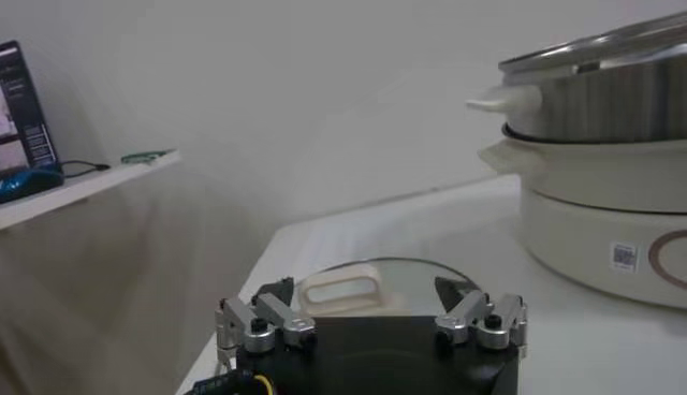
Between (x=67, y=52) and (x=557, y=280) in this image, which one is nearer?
(x=557, y=280)

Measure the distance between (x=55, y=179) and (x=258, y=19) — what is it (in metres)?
0.414

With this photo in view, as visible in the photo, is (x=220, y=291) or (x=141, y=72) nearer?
(x=141, y=72)

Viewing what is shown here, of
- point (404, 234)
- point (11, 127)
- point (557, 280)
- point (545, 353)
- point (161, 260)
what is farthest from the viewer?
point (161, 260)

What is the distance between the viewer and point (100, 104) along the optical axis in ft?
2.319

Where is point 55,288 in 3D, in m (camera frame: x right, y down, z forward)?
(-0.716, 0.214, 0.856)

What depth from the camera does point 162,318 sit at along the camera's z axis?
86.2 centimetres

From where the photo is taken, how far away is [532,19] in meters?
0.602

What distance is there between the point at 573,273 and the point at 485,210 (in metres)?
0.235

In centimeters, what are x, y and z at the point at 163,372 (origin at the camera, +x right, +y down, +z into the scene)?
(-48.3, 45.3, 92.0)

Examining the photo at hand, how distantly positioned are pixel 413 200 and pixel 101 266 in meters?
0.743

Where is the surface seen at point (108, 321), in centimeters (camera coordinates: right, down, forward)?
(-59.8, 30.3, 87.7)

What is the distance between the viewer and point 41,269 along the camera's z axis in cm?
84.2

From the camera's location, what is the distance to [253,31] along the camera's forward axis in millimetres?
642

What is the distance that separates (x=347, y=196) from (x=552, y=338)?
0.487 metres

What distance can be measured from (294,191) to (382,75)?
0.944ft

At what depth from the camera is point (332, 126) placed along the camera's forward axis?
688mm

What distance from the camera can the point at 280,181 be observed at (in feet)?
2.400

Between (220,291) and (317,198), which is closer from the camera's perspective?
(317,198)

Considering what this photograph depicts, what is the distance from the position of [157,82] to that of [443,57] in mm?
549

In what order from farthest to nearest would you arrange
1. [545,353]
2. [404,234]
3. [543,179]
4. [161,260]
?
1. [161,260]
2. [404,234]
3. [543,179]
4. [545,353]

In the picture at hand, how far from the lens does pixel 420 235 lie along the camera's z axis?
54.3 centimetres

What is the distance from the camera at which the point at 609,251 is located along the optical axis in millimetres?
295
